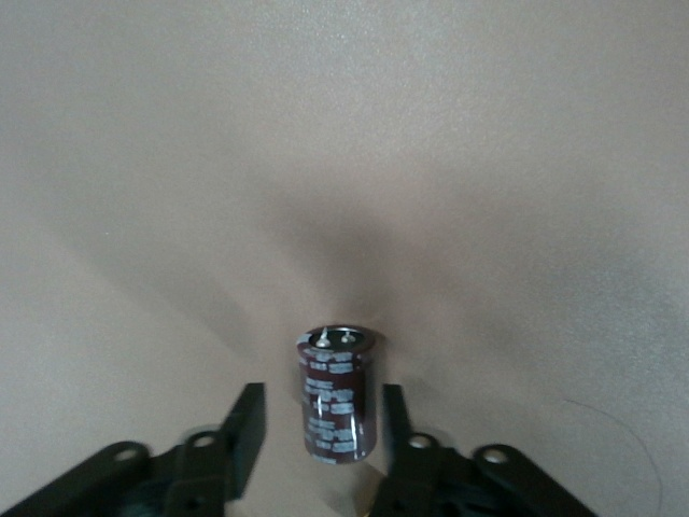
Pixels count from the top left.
1. Edge to edge, how wide is the dark brown capacitor at (339, 394)?
0.026 m
2. how long is the thing, the dark brown capacitor at (339, 394)
0.051 m
3. how far away is the dark brown capacitor at (339, 394) from the camera in this shot
0.149 m
